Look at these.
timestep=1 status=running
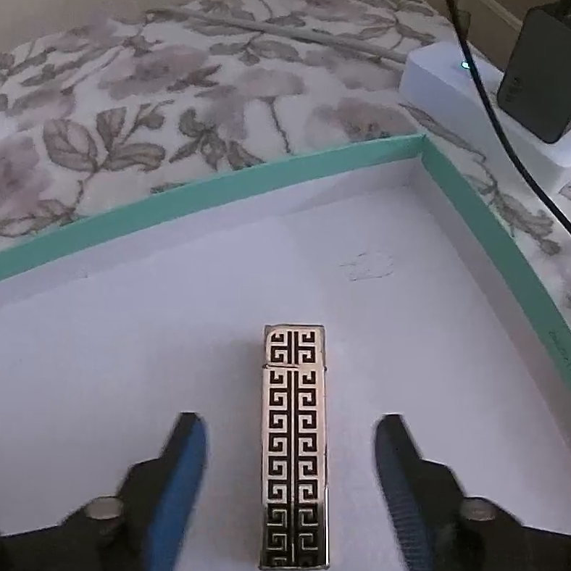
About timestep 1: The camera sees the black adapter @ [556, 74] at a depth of 157 mm.
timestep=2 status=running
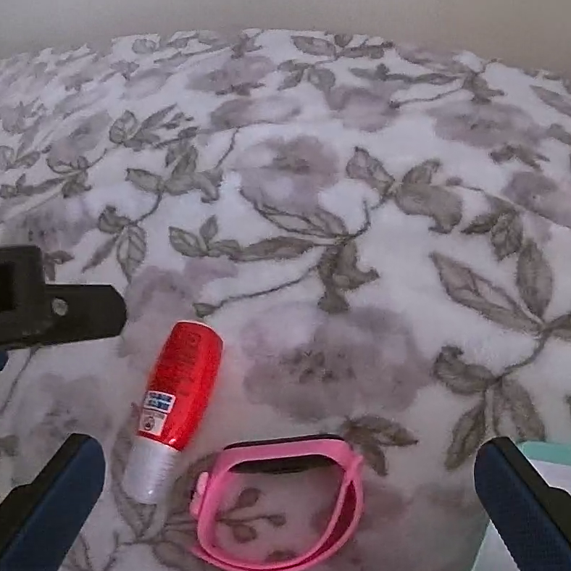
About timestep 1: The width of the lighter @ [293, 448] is 19 mm.
